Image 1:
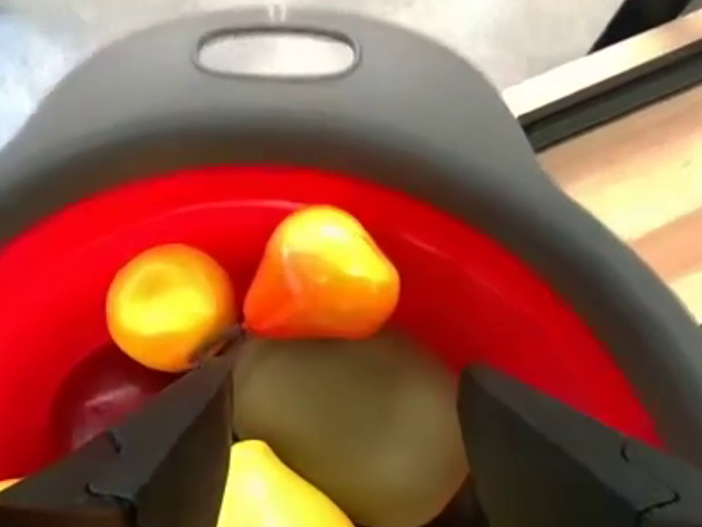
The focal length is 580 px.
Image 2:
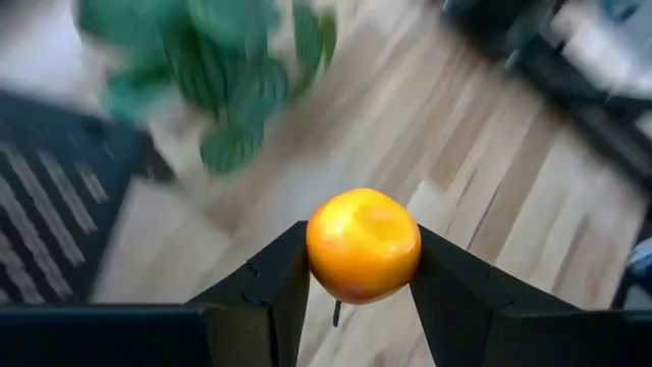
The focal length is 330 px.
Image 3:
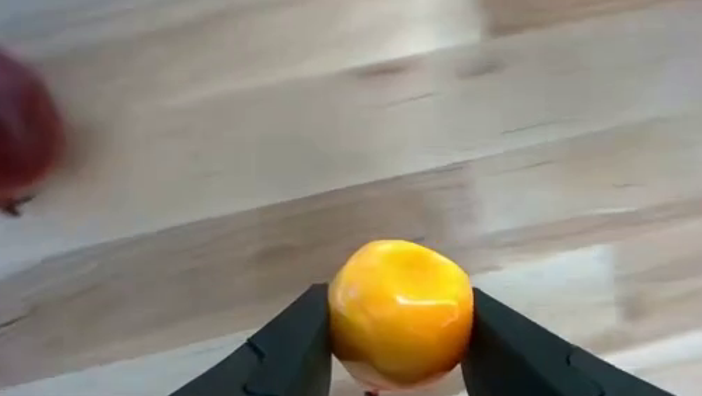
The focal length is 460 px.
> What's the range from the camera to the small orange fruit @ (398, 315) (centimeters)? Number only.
8.0
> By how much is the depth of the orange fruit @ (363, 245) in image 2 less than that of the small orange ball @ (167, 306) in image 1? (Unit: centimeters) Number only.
4.8
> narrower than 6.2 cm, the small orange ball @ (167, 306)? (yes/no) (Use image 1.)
yes
